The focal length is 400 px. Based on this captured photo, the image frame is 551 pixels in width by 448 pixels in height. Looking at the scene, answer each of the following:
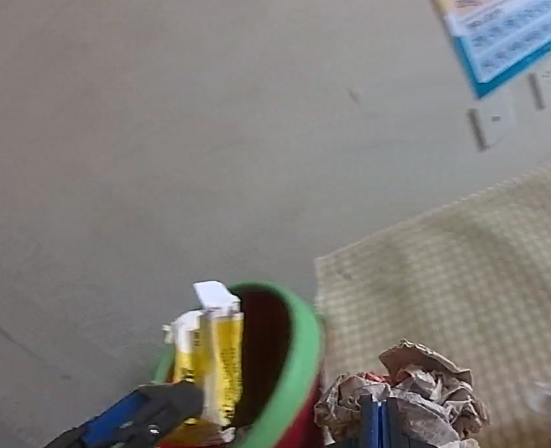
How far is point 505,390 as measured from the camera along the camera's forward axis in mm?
225

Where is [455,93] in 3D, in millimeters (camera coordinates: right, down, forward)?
(278, -229, 593)

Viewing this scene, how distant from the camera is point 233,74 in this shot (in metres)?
0.489

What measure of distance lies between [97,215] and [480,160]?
62.7cm

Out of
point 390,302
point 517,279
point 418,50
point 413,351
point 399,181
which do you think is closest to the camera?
point 413,351

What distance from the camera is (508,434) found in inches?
7.92

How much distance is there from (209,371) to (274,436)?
0.116 meters

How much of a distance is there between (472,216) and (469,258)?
0.172 feet

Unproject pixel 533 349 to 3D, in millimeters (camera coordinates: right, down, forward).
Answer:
(181, 84, 232)

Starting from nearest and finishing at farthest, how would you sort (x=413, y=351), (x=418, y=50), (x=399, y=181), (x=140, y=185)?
(x=413, y=351) < (x=140, y=185) < (x=418, y=50) < (x=399, y=181)

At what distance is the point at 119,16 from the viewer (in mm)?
414

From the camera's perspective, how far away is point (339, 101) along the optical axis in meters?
0.546

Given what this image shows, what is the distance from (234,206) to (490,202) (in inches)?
13.03

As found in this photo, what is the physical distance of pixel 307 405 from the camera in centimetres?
30.5

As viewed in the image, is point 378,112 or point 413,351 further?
point 378,112

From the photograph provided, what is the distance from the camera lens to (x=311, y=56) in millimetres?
508

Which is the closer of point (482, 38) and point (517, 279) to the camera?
point (517, 279)

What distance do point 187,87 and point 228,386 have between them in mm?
382

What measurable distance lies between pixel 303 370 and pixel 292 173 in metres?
0.315

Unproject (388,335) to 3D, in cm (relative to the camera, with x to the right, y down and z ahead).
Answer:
(9.5, 9.4, 32.2)

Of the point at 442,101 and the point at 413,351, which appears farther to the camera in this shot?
the point at 442,101

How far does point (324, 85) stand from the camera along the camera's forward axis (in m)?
0.531

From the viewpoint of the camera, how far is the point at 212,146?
515 mm
